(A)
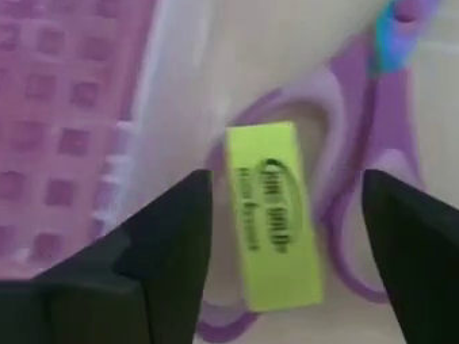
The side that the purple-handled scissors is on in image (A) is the right.
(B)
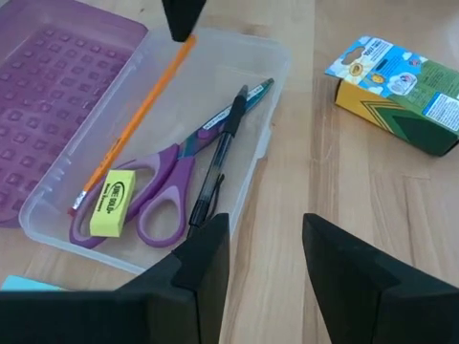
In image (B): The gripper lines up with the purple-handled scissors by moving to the left.
